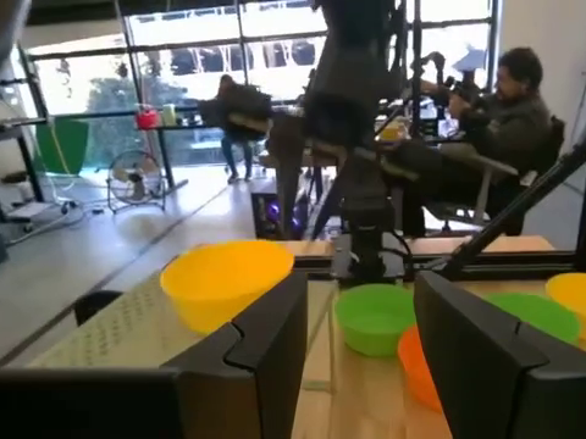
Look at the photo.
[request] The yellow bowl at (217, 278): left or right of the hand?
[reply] left
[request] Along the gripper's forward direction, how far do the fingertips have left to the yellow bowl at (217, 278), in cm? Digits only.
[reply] 22.8
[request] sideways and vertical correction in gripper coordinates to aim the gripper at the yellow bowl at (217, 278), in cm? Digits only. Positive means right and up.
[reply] -11.2, -11.7
